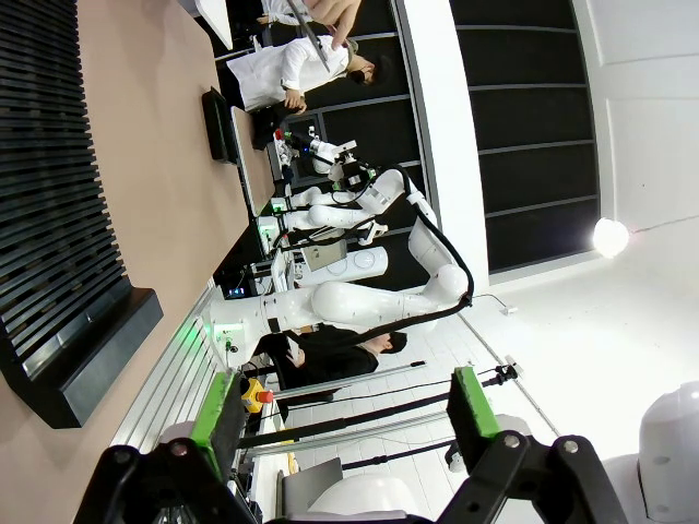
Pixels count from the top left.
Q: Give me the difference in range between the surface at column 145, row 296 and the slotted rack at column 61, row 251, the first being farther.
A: 0.09 m
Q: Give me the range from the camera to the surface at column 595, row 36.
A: 4.17 m
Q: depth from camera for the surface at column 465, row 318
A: 4.97 m
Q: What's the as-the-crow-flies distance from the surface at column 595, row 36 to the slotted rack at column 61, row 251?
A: 6.35 m
